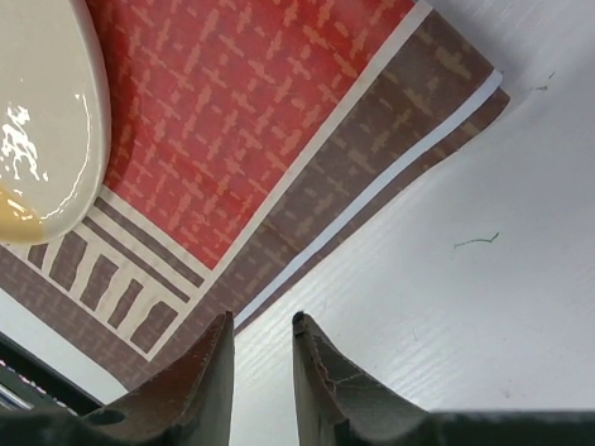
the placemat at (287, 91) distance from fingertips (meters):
0.08
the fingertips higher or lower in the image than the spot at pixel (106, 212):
lower
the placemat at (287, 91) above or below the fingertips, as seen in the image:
above
